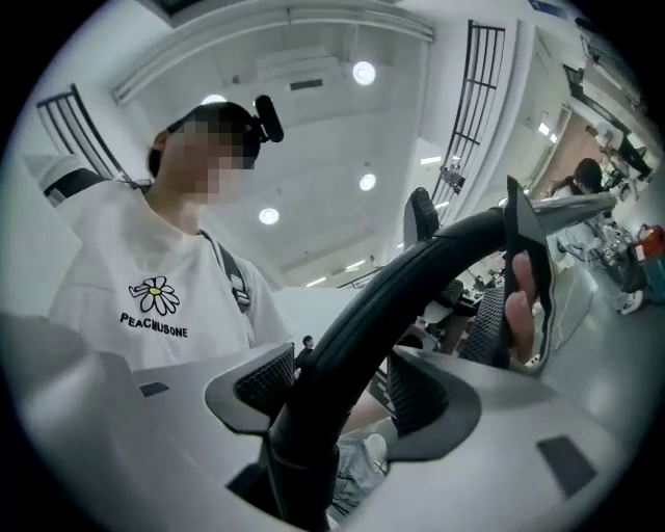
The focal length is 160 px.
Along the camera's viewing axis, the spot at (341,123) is 3.52 metres out.
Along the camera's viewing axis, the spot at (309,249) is 7.05 metres out.
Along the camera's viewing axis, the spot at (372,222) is 7.22 metres out.
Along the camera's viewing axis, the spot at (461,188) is 3.21 metres out.
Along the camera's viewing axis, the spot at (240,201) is 4.16 metres out.
